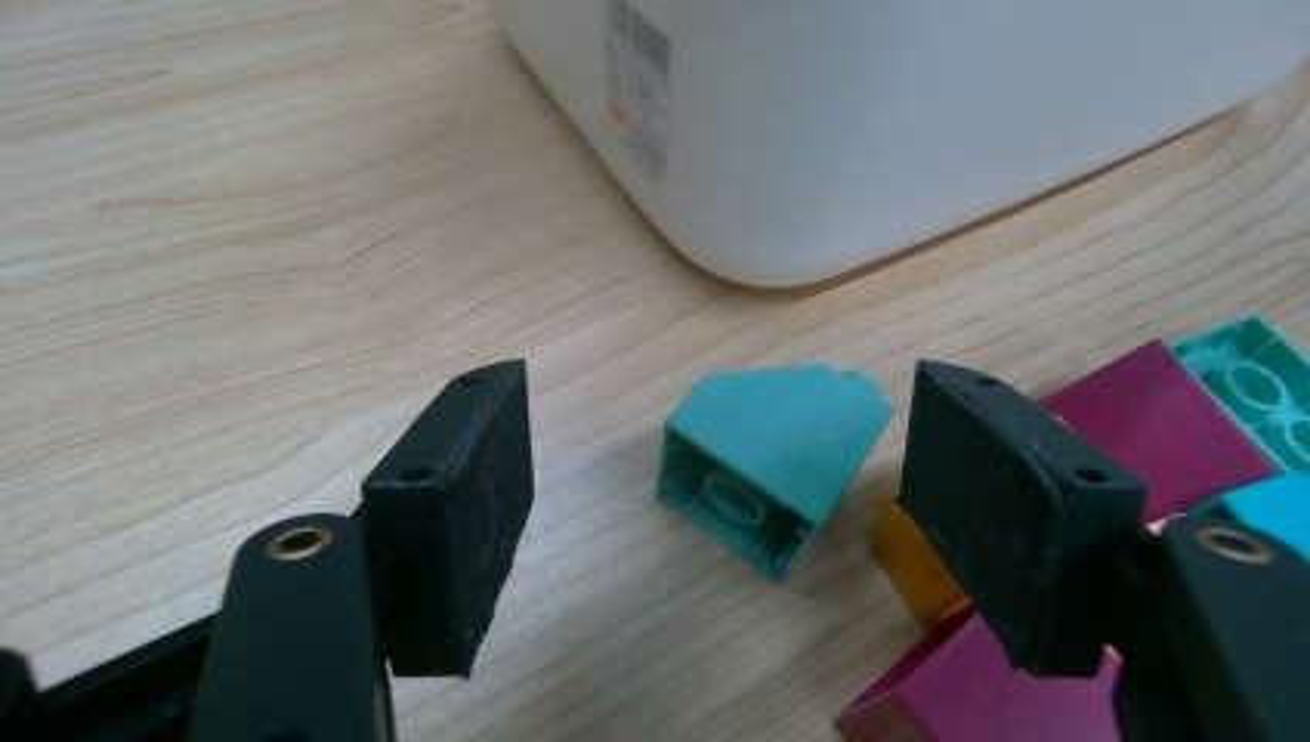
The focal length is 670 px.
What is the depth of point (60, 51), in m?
0.213
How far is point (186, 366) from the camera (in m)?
0.151
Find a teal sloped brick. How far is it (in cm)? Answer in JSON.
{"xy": [773, 452], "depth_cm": 11.4}
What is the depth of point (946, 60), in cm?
12.0
